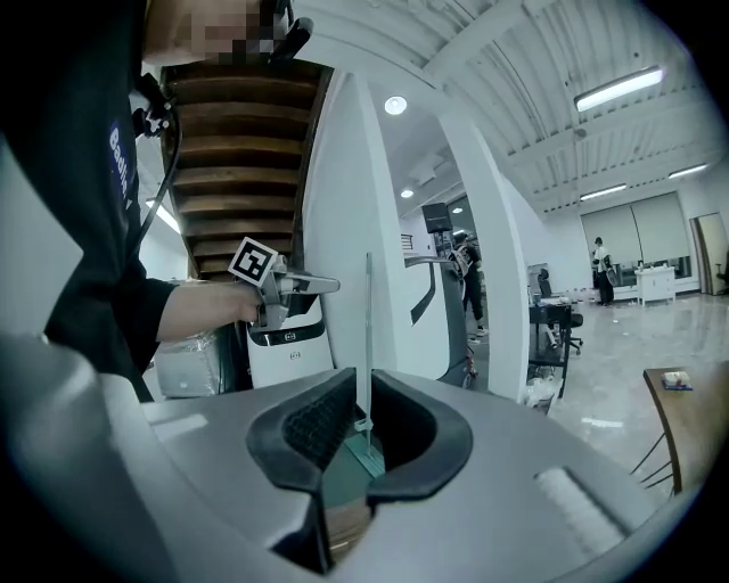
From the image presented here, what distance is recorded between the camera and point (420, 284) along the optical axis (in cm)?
105.3

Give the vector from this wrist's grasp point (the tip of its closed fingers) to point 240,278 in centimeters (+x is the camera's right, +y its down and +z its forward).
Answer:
(-19.9, -6.5, 14.3)

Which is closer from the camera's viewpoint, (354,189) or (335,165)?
(354,189)

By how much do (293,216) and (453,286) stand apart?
1.698 meters

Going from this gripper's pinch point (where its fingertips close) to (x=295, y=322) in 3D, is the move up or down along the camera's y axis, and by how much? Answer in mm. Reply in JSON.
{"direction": "down", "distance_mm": 193}

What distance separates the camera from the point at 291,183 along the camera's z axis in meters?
1.372

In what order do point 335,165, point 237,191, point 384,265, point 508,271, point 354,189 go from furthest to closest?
point 237,191 → point 335,165 → point 508,271 → point 354,189 → point 384,265

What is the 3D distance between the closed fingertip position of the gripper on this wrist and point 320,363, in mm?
1190

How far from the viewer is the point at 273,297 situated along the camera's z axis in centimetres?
26.5

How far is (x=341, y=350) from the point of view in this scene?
1.199 metres

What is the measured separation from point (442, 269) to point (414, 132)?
16.584 feet

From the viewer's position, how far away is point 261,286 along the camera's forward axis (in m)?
0.253

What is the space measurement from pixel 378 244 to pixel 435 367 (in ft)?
2.809

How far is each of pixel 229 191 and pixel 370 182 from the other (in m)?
1.465

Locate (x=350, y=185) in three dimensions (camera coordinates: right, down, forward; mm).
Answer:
(-81, -552, 864)

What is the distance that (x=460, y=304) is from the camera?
4.010 feet

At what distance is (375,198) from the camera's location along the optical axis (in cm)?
67.1

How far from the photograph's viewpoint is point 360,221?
79.3 cm

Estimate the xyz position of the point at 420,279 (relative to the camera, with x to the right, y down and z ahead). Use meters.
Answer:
(0.352, -0.039, 1.057)

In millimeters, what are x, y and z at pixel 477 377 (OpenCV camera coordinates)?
(965, 788, 1218)

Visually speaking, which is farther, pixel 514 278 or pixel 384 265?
pixel 514 278

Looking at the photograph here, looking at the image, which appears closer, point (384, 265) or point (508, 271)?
point (384, 265)

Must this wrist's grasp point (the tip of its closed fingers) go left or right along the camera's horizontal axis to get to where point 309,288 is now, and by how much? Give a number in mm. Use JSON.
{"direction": "left", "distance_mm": 93}

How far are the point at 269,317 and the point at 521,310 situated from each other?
4.224ft

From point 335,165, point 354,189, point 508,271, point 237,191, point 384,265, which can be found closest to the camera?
point 384,265

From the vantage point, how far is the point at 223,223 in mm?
1414

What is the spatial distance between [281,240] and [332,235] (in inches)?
42.36
